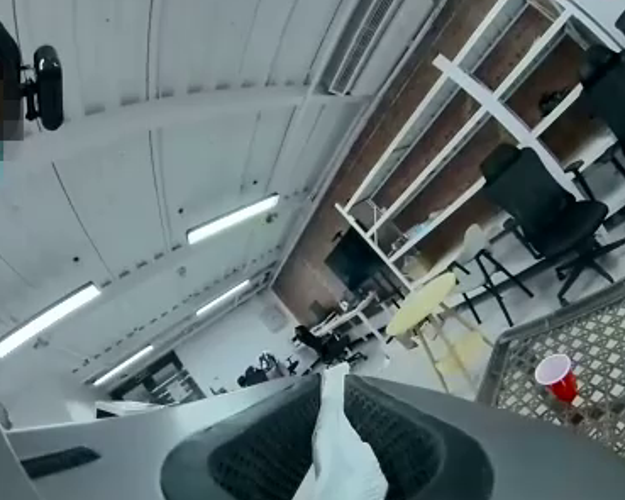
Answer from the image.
**Nearer to camera: the surface at (270, 336), or the surface at (464, 268)?**
the surface at (464, 268)

**In three-dimensional space, how far apart are the surface at (270, 336) and the surface at (514, 195), in feet? Round it. Write numbers in words.**
eighteen feet

**So is the surface at (248, 294) further from the camera than 40 feet, would you say?**
no

**Of the surface at (514, 195) and the surface at (488, 297), which sits deeper in the scene?**
the surface at (488, 297)

**Give me the depth of the surface at (554, 172). Use feet. Round it. Write numbers in words.**
five feet

**How far off is the surface at (508, 297) from whoever took this picture, in feet? Round it. Write numbers in words.**
six feet

